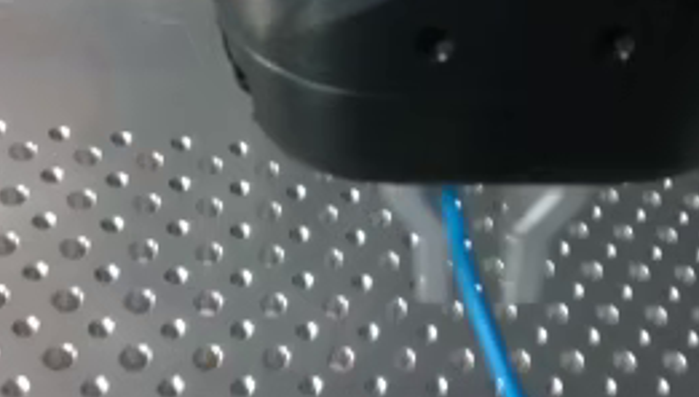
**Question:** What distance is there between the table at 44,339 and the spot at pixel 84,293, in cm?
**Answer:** Roughly 1.8 cm.

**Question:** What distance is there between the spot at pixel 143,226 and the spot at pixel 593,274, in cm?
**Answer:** Roughly 16.3 cm.

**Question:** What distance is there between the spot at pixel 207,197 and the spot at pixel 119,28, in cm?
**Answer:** Roughly 9.3 cm.

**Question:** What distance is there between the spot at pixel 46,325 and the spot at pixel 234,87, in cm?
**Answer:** Roughly 12.4 cm.

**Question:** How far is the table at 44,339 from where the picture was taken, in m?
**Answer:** Roughly 0.239 m.

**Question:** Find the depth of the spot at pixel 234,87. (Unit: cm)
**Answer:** Roughly 32.7 cm.

